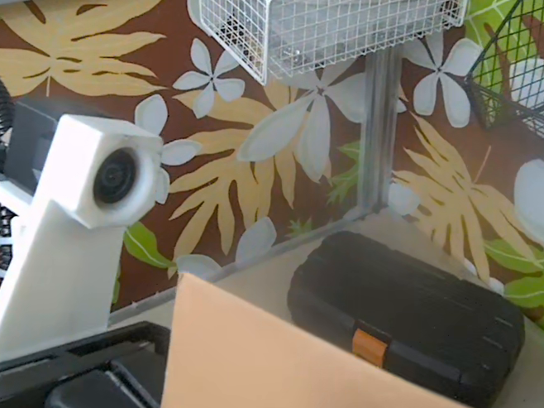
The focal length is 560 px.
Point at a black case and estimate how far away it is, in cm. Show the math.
Position in the image: (407, 323)
Endpoints: (297, 267), (515, 365)
Apparent size = √((515 - 297)² + (365 - 267)²) = 239 px
Physical size ≈ 25.3 cm
Depth = focal length × physical size / apparent size = 560 × 25.3 / 239 = 59.3 cm
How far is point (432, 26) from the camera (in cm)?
61.2
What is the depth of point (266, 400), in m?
0.15
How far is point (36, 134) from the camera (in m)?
0.18
